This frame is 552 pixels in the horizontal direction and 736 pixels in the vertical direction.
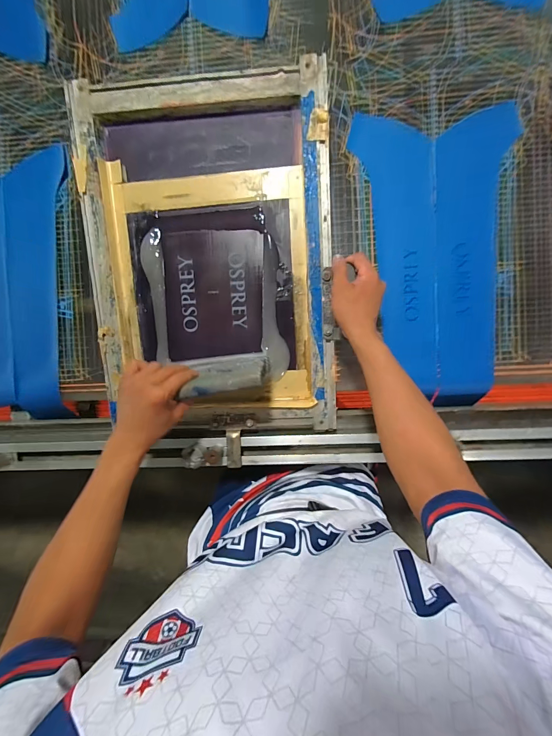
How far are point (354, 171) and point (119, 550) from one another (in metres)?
1.399

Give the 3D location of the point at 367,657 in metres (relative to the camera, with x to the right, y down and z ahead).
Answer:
(0.054, 0.169, 0.183)

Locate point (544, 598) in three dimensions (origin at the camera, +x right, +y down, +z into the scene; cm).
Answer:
(16.7, 14.4, 19.5)

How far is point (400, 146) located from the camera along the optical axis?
0.518m

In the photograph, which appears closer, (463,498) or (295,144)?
(463,498)

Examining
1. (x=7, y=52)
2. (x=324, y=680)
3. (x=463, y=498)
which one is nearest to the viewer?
(x=324, y=680)

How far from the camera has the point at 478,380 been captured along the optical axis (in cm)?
51.9

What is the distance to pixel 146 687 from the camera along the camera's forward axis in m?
0.207

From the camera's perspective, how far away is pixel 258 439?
0.540m

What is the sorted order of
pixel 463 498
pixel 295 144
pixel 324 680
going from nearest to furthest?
pixel 324 680, pixel 463 498, pixel 295 144

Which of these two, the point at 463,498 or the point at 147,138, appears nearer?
the point at 463,498

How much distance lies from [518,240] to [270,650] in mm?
640

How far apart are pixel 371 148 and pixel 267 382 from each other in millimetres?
427

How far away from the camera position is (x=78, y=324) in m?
0.565

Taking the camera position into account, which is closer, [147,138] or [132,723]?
[132,723]

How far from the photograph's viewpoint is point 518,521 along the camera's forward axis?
1.151m

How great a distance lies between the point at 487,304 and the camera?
51.7 centimetres

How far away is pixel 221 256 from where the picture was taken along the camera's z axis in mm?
511

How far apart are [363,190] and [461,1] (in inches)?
12.75

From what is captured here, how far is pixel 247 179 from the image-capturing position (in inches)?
19.18

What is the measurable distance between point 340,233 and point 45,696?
0.619 m

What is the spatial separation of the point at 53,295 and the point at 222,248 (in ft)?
1.039

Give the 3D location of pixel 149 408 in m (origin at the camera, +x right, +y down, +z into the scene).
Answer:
(-0.153, 0.049, 0.379)
